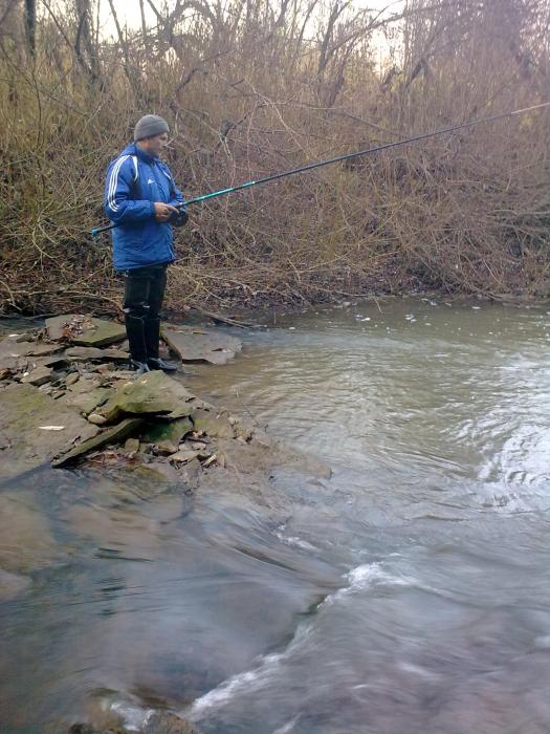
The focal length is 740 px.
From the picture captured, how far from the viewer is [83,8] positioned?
1106 centimetres

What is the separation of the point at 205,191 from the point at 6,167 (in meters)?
2.99

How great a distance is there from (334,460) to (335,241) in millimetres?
7118

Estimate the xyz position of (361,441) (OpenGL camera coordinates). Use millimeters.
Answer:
(628, -541, -5320)

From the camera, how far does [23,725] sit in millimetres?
2512

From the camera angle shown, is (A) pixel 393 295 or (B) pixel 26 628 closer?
(B) pixel 26 628

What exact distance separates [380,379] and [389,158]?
7076mm

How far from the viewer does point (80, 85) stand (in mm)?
10586

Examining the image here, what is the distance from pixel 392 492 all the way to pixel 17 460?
7.92ft

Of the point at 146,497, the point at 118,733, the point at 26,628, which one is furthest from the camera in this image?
the point at 146,497

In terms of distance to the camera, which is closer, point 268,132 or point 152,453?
point 152,453

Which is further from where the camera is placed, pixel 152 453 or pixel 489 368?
pixel 489 368

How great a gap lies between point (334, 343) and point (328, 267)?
2.92 meters

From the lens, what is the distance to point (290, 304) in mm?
11078

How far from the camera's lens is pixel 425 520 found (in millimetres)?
4199

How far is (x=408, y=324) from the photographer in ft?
33.2

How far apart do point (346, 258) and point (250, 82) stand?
316 cm

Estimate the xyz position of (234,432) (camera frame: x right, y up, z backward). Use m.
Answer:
(-0.29, -0.46, -5.17)

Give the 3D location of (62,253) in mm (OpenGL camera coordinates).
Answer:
(-2733, 1461, -9461)

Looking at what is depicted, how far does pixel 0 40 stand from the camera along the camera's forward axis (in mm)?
10156

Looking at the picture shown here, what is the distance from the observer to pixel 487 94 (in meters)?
14.0

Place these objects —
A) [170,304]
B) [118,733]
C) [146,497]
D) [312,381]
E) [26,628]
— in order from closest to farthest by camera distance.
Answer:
1. [118,733]
2. [26,628]
3. [146,497]
4. [312,381]
5. [170,304]

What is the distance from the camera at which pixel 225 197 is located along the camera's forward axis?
1091 centimetres
